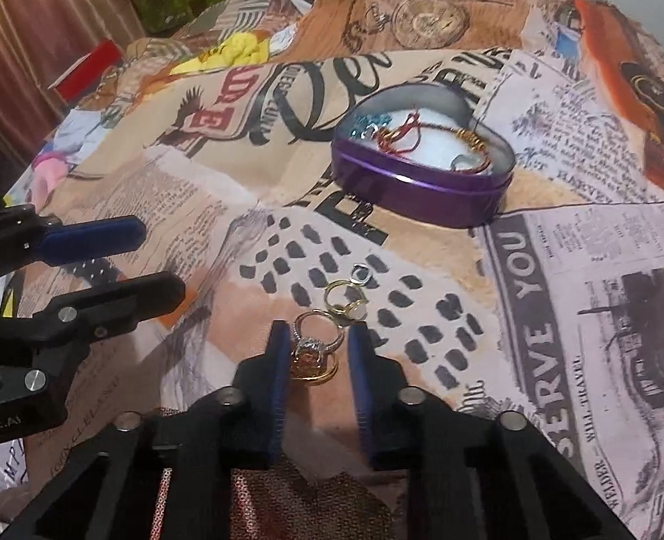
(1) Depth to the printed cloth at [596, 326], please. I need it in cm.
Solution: 12.9
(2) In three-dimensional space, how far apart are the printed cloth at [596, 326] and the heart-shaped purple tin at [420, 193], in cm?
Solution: 11.7
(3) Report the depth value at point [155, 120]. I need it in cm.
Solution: 28.8
